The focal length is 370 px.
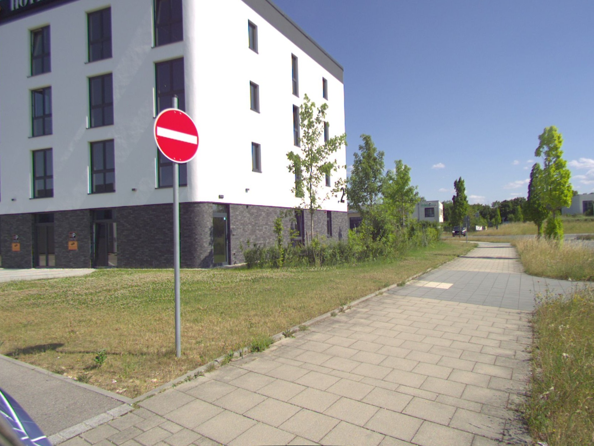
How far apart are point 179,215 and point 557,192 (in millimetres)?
17025

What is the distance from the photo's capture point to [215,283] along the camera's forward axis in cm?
1036

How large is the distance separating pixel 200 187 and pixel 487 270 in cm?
1180

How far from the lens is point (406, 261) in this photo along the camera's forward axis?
15689mm

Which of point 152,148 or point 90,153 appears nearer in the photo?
point 152,148

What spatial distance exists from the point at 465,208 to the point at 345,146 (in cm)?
3600

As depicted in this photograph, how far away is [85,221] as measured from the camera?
18501 millimetres

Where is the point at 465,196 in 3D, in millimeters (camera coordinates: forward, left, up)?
(46336, -21227, 3191)

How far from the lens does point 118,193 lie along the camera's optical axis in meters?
17.8

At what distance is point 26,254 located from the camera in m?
19.9

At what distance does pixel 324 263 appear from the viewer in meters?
13.8

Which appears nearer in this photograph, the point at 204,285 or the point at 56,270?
the point at 204,285

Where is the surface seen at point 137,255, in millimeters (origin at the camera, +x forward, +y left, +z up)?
(17258, 7392, -1444)

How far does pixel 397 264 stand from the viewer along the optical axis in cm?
1400

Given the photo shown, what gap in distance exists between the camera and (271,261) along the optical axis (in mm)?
14240

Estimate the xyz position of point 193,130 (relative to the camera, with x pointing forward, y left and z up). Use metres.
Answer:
(4.49, 1.24, 1.08)

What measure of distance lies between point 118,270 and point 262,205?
766cm

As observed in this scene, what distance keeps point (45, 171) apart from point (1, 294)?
11499 millimetres

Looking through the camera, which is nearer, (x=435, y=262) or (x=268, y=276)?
(x=268, y=276)

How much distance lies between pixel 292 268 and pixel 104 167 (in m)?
11.5

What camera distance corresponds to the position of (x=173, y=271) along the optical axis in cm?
1612

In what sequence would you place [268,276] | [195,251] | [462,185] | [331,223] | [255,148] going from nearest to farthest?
[268,276]
[195,251]
[255,148]
[331,223]
[462,185]

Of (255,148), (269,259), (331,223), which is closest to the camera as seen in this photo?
(269,259)
